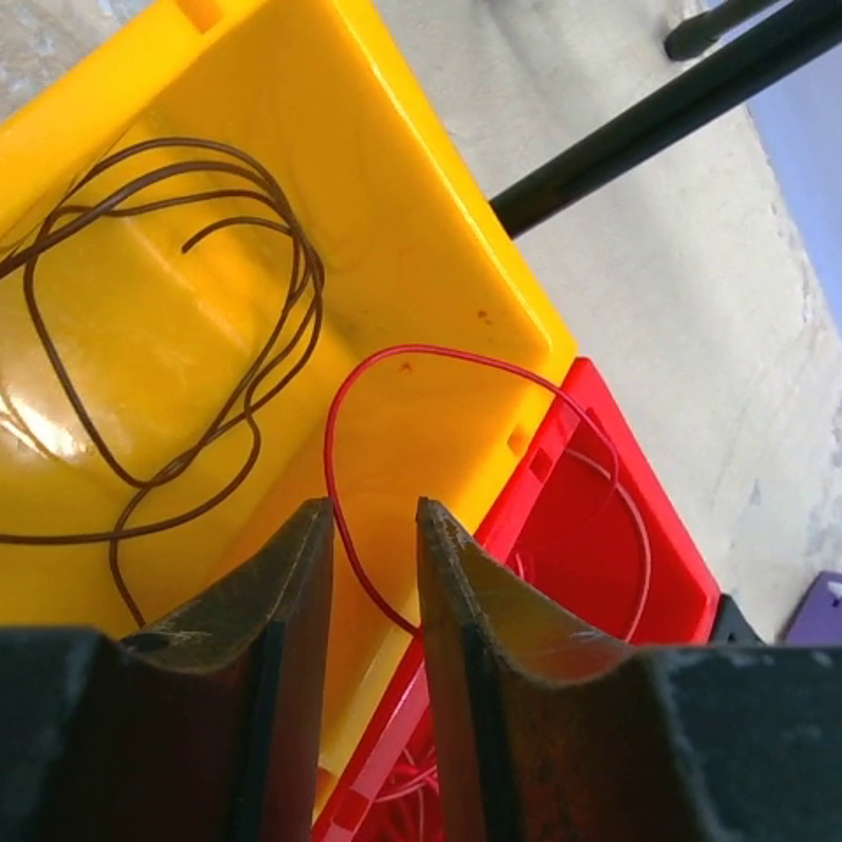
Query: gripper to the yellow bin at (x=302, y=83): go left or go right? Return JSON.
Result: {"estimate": "left"}
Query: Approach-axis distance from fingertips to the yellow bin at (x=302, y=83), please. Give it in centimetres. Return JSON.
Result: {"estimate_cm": 6.4}
